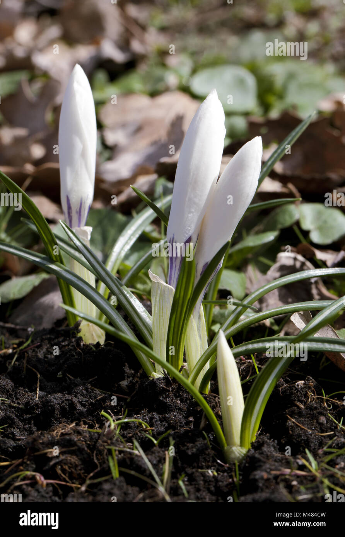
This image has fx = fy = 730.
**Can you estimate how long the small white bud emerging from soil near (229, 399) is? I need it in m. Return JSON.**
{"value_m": 0.045}

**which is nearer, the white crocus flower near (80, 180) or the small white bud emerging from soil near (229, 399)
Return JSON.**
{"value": "small white bud emerging from soil"}

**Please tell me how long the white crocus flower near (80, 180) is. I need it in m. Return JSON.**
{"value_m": 0.112}

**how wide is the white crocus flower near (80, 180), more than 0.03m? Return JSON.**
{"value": false}

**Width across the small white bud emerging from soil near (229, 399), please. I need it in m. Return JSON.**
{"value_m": 0.007}

